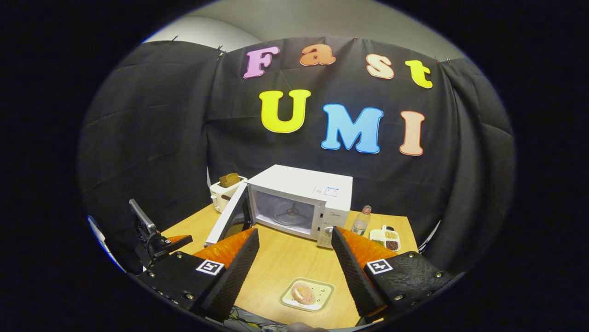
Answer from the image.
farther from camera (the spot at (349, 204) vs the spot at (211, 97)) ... spot at (211, 97)
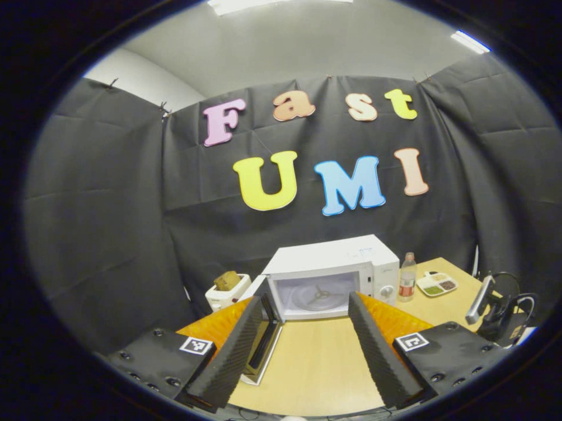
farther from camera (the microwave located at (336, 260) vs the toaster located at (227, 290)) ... toaster
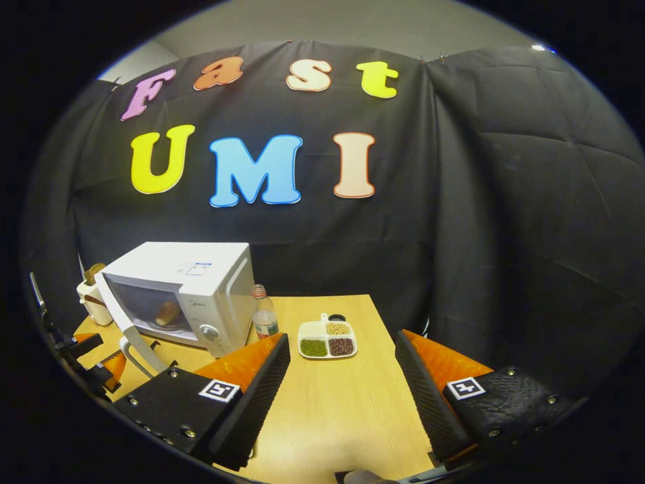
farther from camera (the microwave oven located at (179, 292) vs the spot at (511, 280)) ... spot at (511, 280)
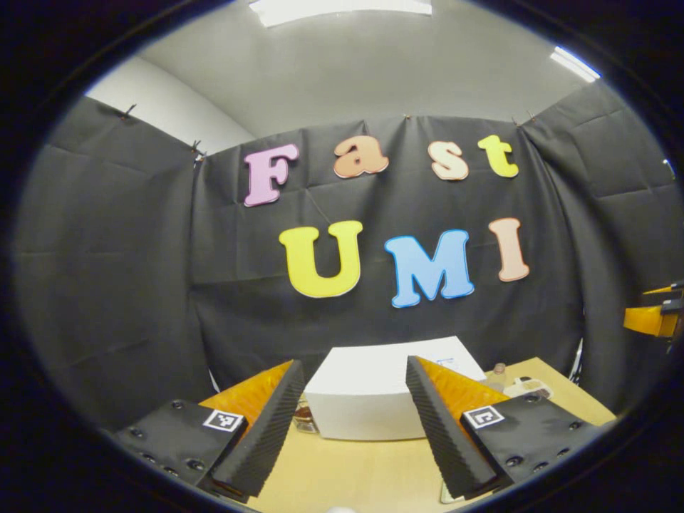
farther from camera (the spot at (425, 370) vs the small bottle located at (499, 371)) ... small bottle located at (499, 371)
